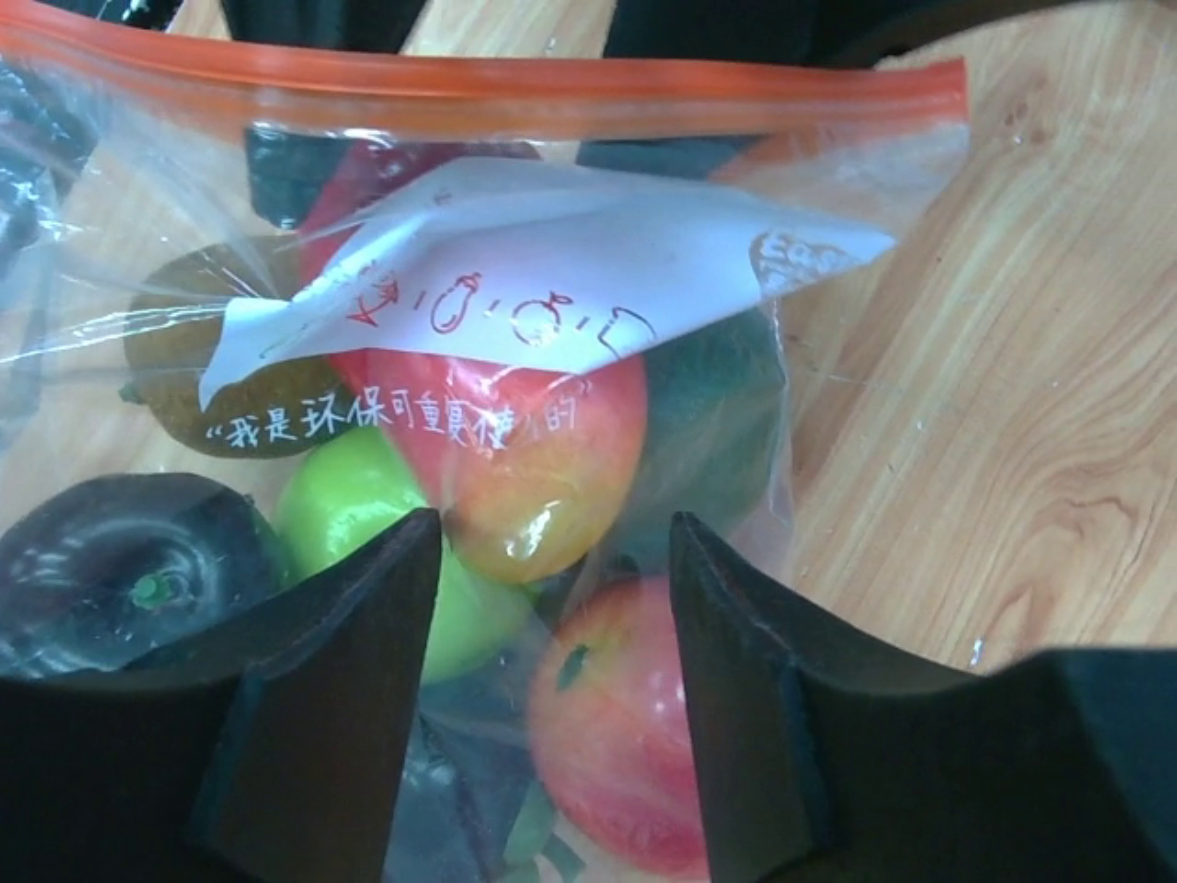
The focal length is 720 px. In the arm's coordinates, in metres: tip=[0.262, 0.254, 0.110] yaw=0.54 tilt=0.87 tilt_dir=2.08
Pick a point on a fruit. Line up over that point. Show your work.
Fruit: pixel (260, 418)
Going straight down, the gripper lands at: (552, 531)
Error right in the picture ≈ -0.069 m
Error up in the picture ≈ 0.024 m
Picture right, in the arm's axes = (cos(yaw), sin(yaw)) = (cos(0.54), sin(0.54)) = (0.858, 0.514)
Picture up, in the arm's axes = (-sin(yaw), cos(yaw)) = (-0.514, 0.858)
Move = error right · picture right + error up · picture up = -0.069 · (0.858, 0.514) + 0.024 · (-0.514, 0.858) = (-0.072, -0.015) m
Target = tip + move = (0.262, 0.254) + (-0.072, -0.015) = (0.190, 0.239) m
Length of the move = √((-0.072)² + (-0.015)²) = 0.074 m
Already lined up (within 0.02 m)? 0.074 ≥ 0.02, so no
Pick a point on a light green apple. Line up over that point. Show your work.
Light green apple: pixel (354, 486)
Going straight down, the gripper lands at: (552, 531)
Error right in the picture ≈ -0.046 m
Error up in the picture ≈ 0.008 m
Picture right, in the arm's axes = (cos(yaw), sin(yaw)) = (cos(0.54), sin(0.54)) = (0.858, 0.514)
Picture up, in the arm's axes = (-sin(yaw), cos(yaw)) = (-0.514, 0.858)
Move = error right · picture right + error up · picture up = -0.046 · (0.858, 0.514) + 0.008 · (-0.514, 0.858) = (-0.044, -0.017) m
Target = tip + move = (0.262, 0.254) + (-0.044, -0.017) = (0.218, 0.237) m
Length of the move = √((-0.044)² + (-0.017)²) = 0.047 m
Already lined up (within 0.02 m)? 0.047 ≥ 0.02, so no
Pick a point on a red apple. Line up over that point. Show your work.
Red apple: pixel (607, 709)
Going straight down, the gripper lands at: (552, 531)
Error right in the picture ≈ 0.013 m
Error up in the picture ≈ -0.050 m
Picture right, in the arm's axes = (cos(yaw), sin(yaw)) = (cos(0.54), sin(0.54)) = (0.858, 0.514)
Picture up, in the arm's axes = (-sin(yaw), cos(yaw)) = (-0.514, 0.858)
Move = error right · picture right + error up · picture up = 0.013 · (0.858, 0.514) + (-0.050) · (-0.514, 0.858) = (0.037, -0.036) m
Target = tip + move = (0.262, 0.254) + (0.037, -0.036) = (0.299, 0.218) m
Length of the move = √(0.037² + (-0.036)²) = 0.052 m
Already lined up (within 0.02 m)? 0.052 ≥ 0.02, so no
